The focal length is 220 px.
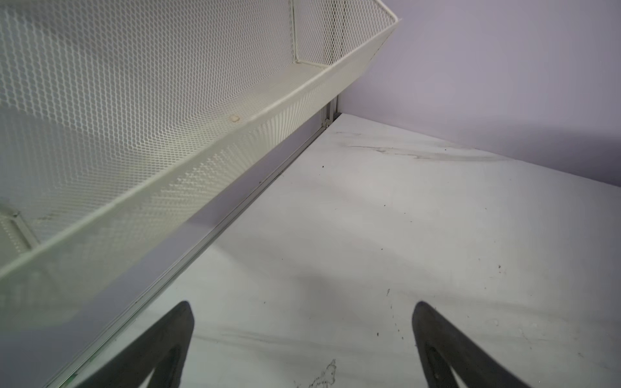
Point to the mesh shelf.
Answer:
(201, 141)

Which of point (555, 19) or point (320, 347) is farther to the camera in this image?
point (555, 19)

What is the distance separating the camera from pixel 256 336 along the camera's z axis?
0.669ft

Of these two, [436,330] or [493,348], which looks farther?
[493,348]

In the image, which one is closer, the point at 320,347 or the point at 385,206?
the point at 320,347

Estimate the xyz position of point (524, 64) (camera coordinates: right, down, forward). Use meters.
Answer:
(0.320, -0.174, 0.317)

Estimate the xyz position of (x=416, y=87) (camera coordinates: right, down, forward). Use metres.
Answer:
(0.210, -0.183, 0.410)

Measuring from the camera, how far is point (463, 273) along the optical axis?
236mm

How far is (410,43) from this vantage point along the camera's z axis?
1.246ft

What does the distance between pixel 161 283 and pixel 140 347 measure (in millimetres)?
213

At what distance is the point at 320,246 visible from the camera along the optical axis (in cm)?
26.5

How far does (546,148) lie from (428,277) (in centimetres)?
32.5

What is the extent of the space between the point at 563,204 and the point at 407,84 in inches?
11.27

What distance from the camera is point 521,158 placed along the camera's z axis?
0.379 meters

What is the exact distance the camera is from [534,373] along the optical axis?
178 mm

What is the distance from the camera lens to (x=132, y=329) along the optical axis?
0.212 m

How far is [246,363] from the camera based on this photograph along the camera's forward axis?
190 mm

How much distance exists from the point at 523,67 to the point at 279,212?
0.409m
